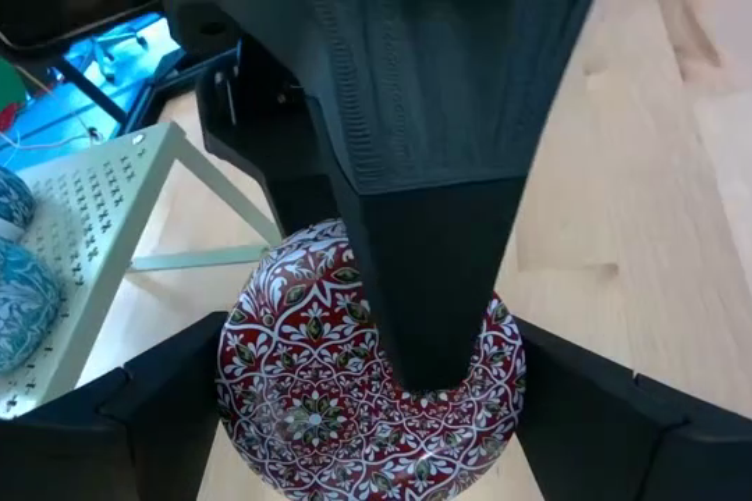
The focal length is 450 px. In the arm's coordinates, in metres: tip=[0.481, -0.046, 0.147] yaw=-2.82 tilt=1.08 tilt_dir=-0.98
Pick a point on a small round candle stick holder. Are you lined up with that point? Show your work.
Small round candle stick holder: at (329, 390)
Where the gripper would land if lowered straight down: (360, 333)
Error right in the image ≈ -0.001 m
Error up in the image ≈ -0.020 m
Image right, in the arm's axes = (cos(yaw), sin(yaw)) = (cos(-2.82), sin(-2.82)) = (-0.949, -0.316)
Image up, in the arm's axes = (-sin(yaw), cos(yaw)) = (0.316, -0.949)
Move = error right × image right + error up × image up = -0.001 × (-0.949, -0.316) + (-0.020) × (0.316, -0.949) = (-0.005, 0.019) m
Goal = tip + move = (0.481, -0.046) + (-0.005, 0.019) = (0.476, -0.027) m
Length of the move = √((-0.005)² + 0.019²) = 0.01965 m
Lined up (within 0.02 m)? 0.01965 < 0.02, so yes
